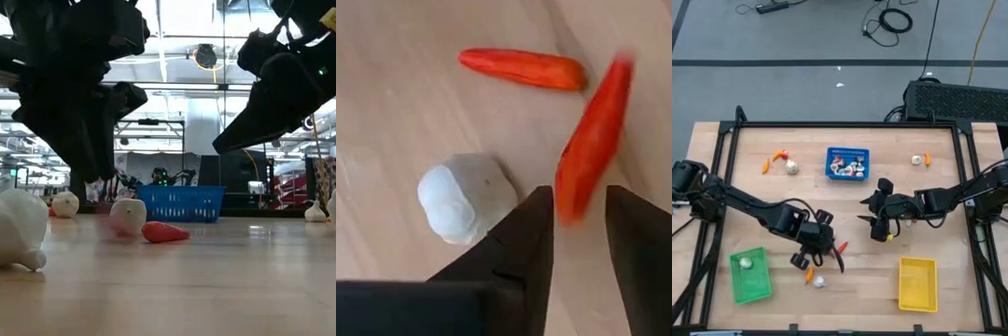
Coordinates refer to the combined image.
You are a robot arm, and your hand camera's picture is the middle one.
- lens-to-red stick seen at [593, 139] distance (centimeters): 14.4
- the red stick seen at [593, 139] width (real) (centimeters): 1.8
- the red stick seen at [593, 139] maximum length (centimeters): 7.0
